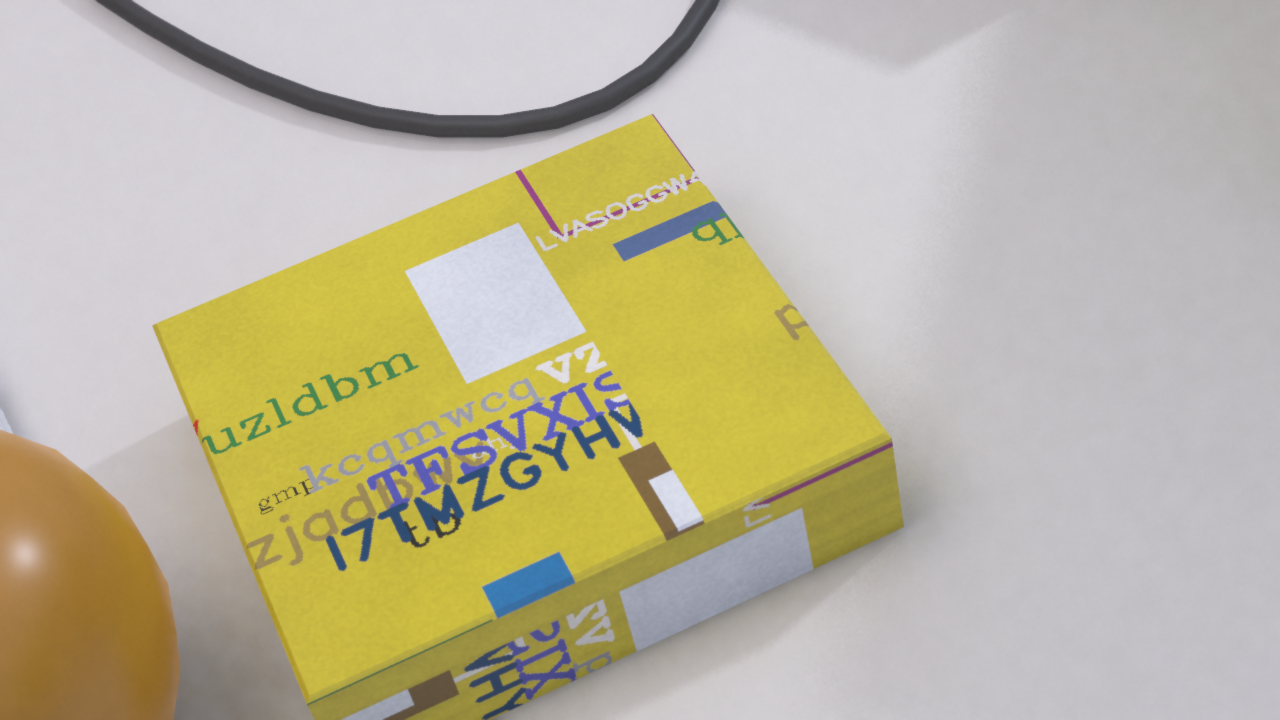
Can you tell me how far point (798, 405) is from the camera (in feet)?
1.061

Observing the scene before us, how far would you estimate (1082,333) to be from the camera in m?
0.353

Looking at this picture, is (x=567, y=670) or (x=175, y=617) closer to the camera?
(x=567, y=670)

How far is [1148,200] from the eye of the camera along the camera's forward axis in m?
0.371

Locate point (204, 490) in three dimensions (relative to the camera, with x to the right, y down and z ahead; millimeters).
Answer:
(-70, 21, 362)

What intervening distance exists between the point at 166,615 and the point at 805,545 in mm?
91

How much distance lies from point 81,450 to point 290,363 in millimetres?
49

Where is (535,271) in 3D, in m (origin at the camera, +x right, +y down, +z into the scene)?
(-0.016, -0.014, 0.352)

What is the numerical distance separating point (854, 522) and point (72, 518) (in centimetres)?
11.1

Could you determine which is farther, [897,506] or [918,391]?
[918,391]

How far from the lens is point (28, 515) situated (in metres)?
0.287

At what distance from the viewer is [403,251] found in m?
0.361

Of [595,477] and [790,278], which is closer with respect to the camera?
[595,477]

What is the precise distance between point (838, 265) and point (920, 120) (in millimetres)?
37

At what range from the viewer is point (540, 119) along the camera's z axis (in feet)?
1.333

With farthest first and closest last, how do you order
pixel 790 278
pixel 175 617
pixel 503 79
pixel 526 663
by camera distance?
pixel 503 79, pixel 790 278, pixel 175 617, pixel 526 663

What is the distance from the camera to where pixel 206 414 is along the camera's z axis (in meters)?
0.343

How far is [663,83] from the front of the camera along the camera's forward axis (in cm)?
41.3

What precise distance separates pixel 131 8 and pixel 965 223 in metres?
0.181

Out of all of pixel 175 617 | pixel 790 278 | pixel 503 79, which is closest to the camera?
pixel 175 617

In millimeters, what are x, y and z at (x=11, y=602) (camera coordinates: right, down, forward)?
(-78, 30, 279)

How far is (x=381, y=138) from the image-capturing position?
41.6 centimetres

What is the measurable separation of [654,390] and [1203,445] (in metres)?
0.082
